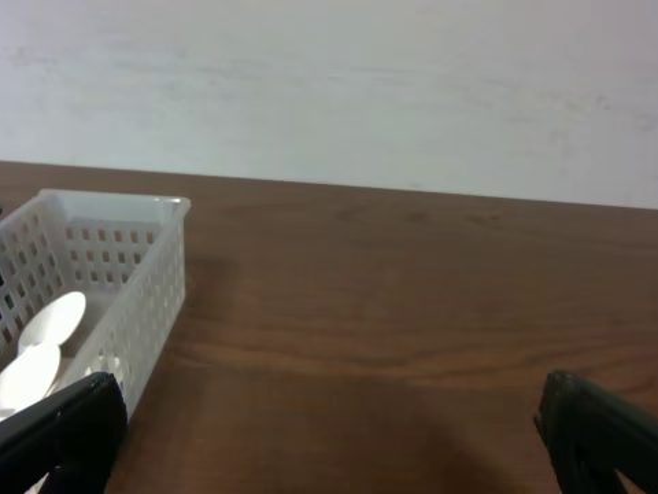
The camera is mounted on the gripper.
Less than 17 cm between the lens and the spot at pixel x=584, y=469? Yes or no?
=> Yes.
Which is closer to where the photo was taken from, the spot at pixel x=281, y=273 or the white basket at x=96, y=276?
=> The white basket at x=96, y=276.
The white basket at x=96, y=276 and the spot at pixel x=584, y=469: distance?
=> ~38.2 cm.
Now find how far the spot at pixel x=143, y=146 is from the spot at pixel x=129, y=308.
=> ~40.4 cm.
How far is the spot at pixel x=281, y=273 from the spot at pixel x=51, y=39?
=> ~41.7 cm.
